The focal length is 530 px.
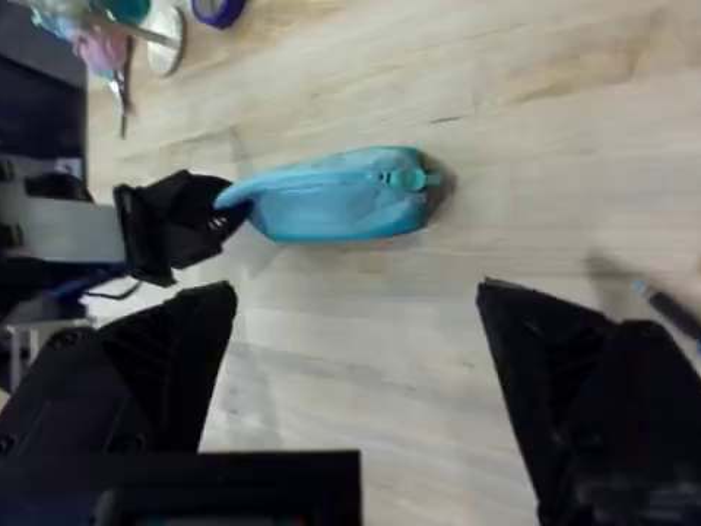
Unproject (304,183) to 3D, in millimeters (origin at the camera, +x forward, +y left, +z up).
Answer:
(444, 38, 67)

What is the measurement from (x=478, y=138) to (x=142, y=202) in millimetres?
333

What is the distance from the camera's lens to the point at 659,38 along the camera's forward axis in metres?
0.35

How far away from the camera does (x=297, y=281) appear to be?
597mm

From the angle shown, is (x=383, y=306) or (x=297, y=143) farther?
(x=297, y=143)

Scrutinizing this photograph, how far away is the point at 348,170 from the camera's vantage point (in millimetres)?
427

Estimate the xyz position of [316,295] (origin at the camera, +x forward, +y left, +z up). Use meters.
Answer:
(0.576, 0.037, -0.035)

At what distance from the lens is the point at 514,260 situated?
0.42 m

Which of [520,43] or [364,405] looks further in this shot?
[364,405]

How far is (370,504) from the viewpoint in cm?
52.5

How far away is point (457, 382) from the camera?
0.46 meters

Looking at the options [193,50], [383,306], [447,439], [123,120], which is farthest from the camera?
[123,120]

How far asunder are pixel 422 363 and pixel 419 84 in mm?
252

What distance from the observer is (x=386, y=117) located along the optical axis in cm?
50.7

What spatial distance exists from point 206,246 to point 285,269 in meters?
0.11

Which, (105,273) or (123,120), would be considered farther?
(123,120)

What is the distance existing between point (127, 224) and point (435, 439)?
355 millimetres

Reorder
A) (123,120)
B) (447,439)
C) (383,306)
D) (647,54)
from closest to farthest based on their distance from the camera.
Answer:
(647,54), (447,439), (383,306), (123,120)

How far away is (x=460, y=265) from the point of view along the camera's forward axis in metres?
0.45

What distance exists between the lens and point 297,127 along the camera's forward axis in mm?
595

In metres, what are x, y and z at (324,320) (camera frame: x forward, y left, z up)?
(0.568, 0.027, -0.061)

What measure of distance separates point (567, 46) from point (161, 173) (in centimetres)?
61.7

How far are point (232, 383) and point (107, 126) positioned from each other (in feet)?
1.81
